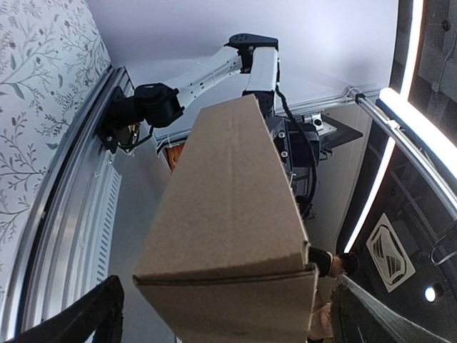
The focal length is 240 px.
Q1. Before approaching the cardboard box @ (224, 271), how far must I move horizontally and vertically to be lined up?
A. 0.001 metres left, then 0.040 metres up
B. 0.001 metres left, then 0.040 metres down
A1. A. 0.001 metres left, then 0.040 metres up

